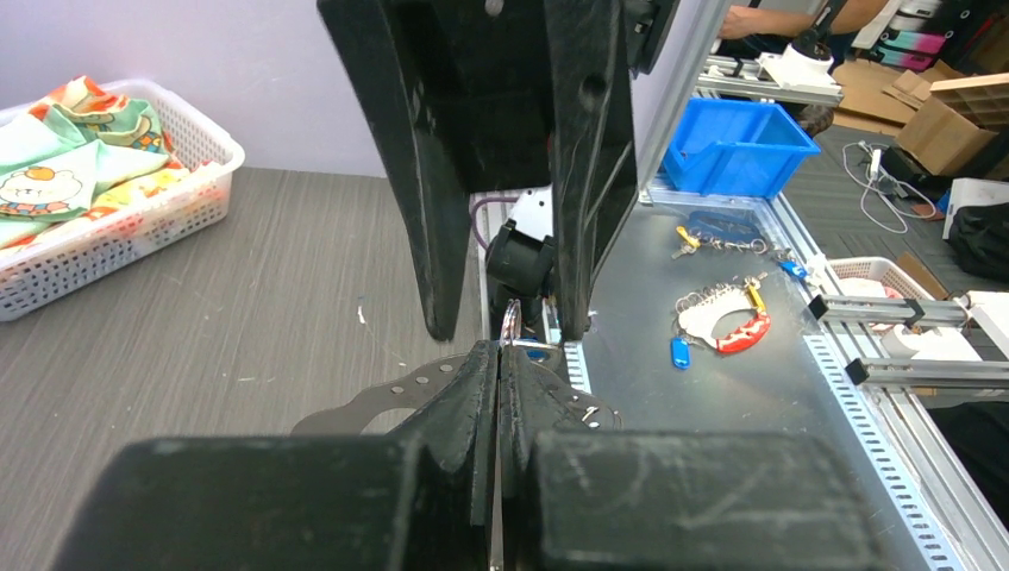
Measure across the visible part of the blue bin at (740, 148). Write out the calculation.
Physical size: about 18.3 cm
Edges: (738, 196), (745, 101)
Size in the image = sqrt((745 - 738)^2 + (196 - 101)^2) = 95 px
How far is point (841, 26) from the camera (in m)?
1.196
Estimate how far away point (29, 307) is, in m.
0.566
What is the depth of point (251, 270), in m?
0.667
